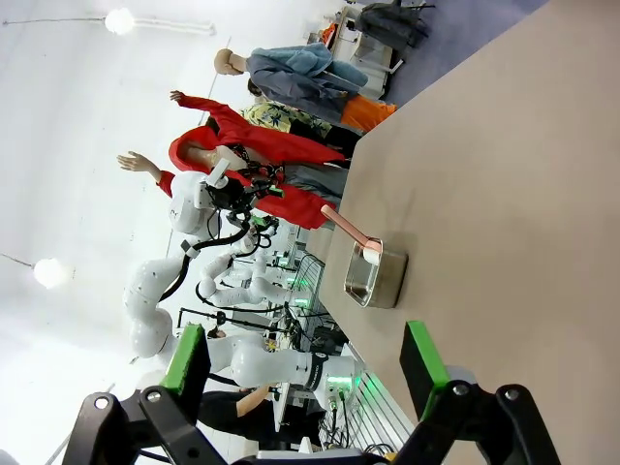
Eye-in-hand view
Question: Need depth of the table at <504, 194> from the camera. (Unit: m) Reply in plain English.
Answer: The estimated depth of the table at <504, 194> from the camera is 0.39 m.

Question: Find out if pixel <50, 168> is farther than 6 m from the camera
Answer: no

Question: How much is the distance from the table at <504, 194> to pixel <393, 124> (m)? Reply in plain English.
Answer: As the crow flies, the table at <504, 194> to pixel <393, 124> is 0.55 m.

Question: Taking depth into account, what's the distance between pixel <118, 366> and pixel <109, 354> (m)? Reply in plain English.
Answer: The 3D distance between pixel <118, 366> and pixel <109, 354> comes to 0.32 m.

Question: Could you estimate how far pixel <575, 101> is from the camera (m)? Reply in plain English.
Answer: From the viewpoint of this photo, pixel <575, 101> is 0.28 m away.

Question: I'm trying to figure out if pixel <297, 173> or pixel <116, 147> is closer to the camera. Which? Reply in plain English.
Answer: For pixel <297, 173> versus pixel <116, 147>, closer to the camera is pixel <297, 173>.

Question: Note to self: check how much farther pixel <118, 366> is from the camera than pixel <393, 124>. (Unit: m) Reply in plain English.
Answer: In this image, pixel <118, 366> is behind pixel <393, 124> by roughly 3.08 m.

